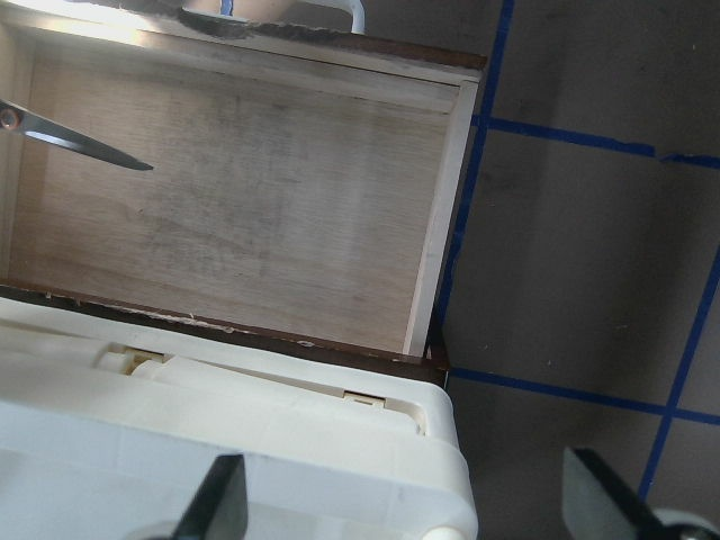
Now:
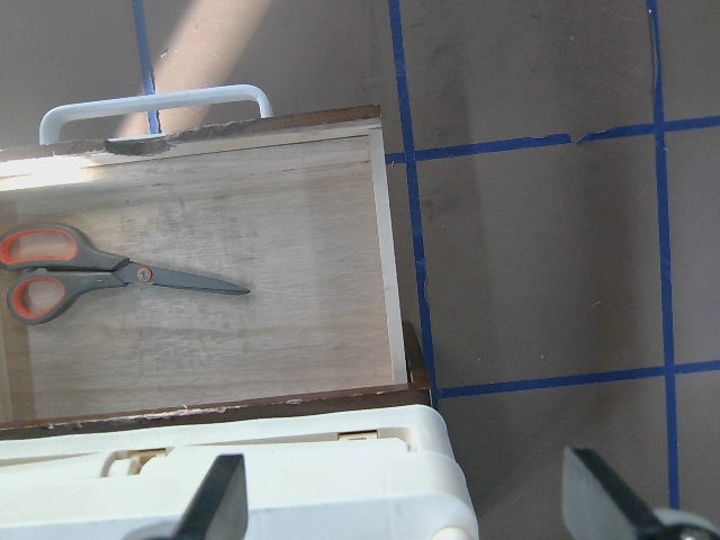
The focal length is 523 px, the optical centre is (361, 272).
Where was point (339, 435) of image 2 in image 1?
[345, 393]
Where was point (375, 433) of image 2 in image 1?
[382, 401]
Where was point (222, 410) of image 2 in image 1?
[229, 330]
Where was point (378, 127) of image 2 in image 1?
[475, 81]
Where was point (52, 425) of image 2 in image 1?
[50, 295]
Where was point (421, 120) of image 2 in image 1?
[507, 86]
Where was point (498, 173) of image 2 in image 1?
[568, 167]
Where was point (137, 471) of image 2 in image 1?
[130, 371]
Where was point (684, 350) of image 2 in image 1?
[689, 397]
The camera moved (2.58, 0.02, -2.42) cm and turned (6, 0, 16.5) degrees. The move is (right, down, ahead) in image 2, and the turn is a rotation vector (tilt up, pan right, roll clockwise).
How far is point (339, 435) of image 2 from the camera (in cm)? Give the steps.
In image 1: (345, 393)
Lens distortion: small
With the camera's turn undone = (345, 393) rotated by (-6, 0, -16.5) degrees = (389, 451)
Shift in x = 389 - 339 = 50 px
Pixels from centre = 389 - 361 = 28 px
Depth = (focal length × move right - pixels from centre × move ahead) / shift = (523 × 2.58 - 28 × (-2.42)) / 50 = (1349.34 - (-67.76)) / 50 = 1417.1 / 50 = 28.3 cm
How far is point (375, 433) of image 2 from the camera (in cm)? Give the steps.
In image 1: (382, 401)
Lens distortion: small
With the camera's turn undone = (382, 401) rotated by (-6, 0, -16.5) degrees = (428, 448)
Shift in x = 428 - 375 = 53 px
Pixels from centre = 428 - 361 = 67 px
Depth = (focal length × move right - pixels from centre × move ahead) / shift = (523 × 2.58 - 67 × (-2.42)) / 53 = (1349.34 - (-162.14)) / 53 = 1511.48 / 53 = 28.5 cm
